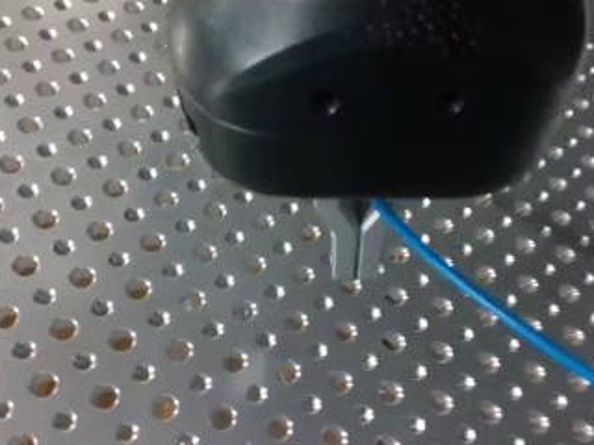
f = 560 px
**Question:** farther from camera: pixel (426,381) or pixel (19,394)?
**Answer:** Pixel (426,381)

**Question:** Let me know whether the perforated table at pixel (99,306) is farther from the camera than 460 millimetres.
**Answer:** No

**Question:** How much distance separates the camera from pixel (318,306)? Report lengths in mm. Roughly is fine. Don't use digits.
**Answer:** Two hundred twenty-three millimetres

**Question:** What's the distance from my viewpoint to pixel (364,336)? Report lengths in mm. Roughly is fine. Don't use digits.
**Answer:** Two hundred twenty-one millimetres

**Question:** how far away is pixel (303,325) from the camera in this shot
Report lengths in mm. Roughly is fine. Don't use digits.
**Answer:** Two hundred eighteen millimetres

